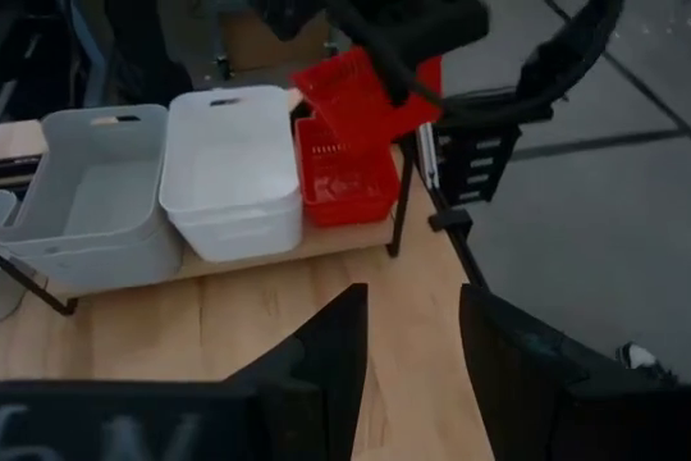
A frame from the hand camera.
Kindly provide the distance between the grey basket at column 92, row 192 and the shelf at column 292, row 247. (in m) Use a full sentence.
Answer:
The actual distance between the grey basket at column 92, row 192 and the shelf at column 292, row 247 is close to 0.26 meters.
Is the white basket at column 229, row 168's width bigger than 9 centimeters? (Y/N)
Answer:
Y
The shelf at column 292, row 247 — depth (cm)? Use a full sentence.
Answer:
The shelf at column 292, row 247 has a depth from the camera of 49 centimeters.
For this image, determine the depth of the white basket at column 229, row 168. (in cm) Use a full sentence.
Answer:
Looking through the camera, the white basket at column 229, row 168 is about 53 centimeters away.
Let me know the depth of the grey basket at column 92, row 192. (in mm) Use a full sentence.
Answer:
In this image, the depth of the grey basket at column 92, row 192 is roughly 512 millimeters.
